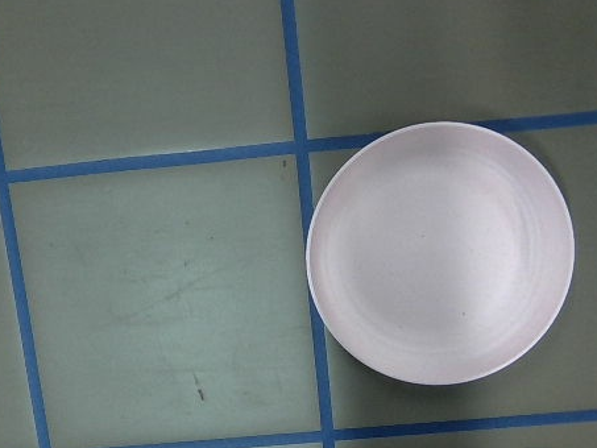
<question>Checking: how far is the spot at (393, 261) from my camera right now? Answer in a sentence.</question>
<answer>The distance between the lens and the spot at (393, 261) is 18.9 in.</answer>
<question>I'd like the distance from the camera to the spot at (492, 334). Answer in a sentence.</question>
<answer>The z-distance from the camera to the spot at (492, 334) is 18.9 in.</answer>
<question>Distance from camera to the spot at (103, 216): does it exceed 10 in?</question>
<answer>yep</answer>
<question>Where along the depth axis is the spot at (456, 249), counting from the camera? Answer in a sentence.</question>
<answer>The distance between the camera and the spot at (456, 249) comes out to 18.9 in.</answer>
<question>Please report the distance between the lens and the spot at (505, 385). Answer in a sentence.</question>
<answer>The distance between the camera and the spot at (505, 385) comes out to 19.5 in.</answer>
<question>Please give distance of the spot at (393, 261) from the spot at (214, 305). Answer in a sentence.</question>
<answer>The straight-line distance between the spot at (393, 261) and the spot at (214, 305) is 5.8 in.</answer>
